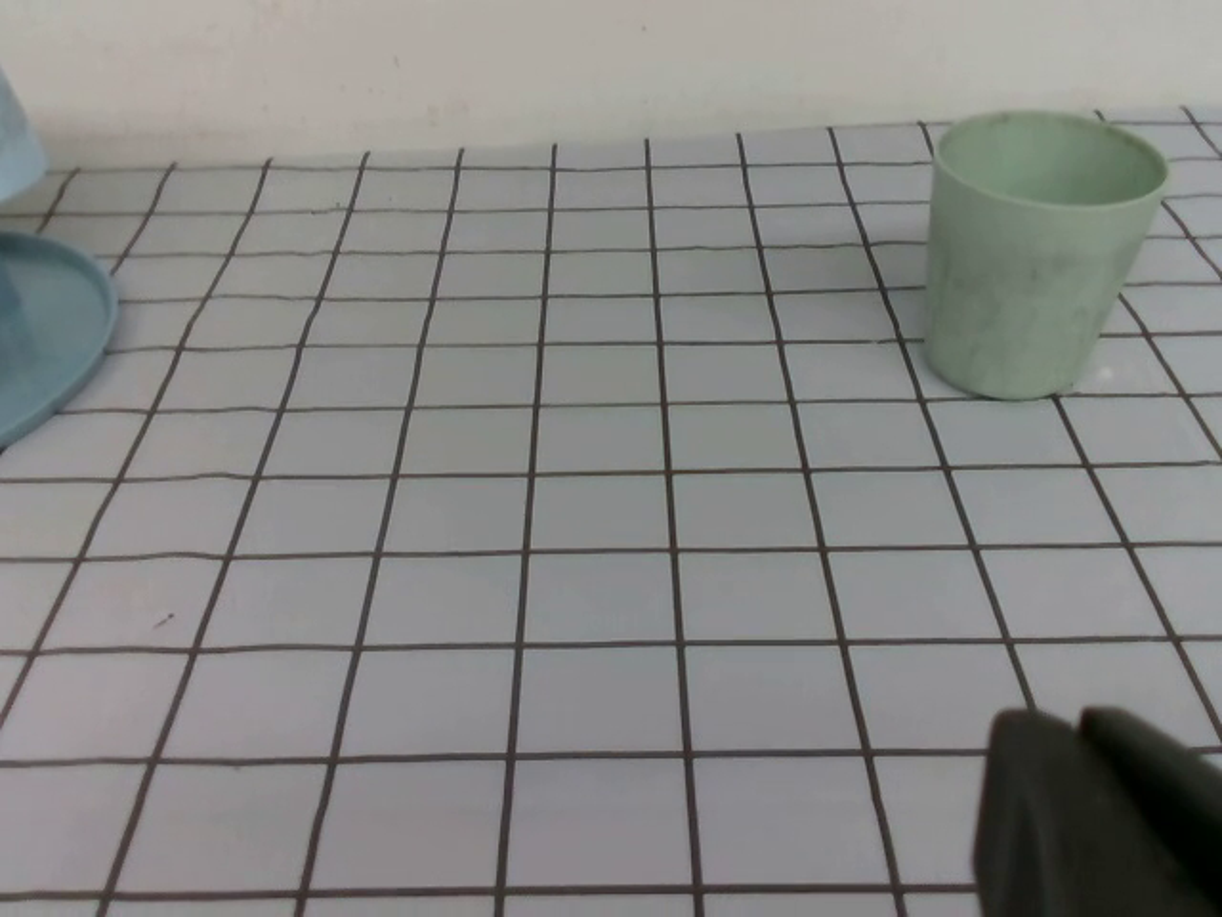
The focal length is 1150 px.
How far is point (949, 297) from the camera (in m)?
0.396
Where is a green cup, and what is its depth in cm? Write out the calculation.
Position in the image: (1039, 249)
Opposite edges: (1030, 400), (1055, 113)
Apparent size = √((1055 - 1030)² + (400 - 113)²) = 288 px
Physical size ≈ 9.9 cm
Distance = focal length · physical size / apparent size = 1150 · 9.9 / 288 = 39.5 cm
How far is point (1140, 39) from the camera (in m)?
0.553
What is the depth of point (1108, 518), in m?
0.366
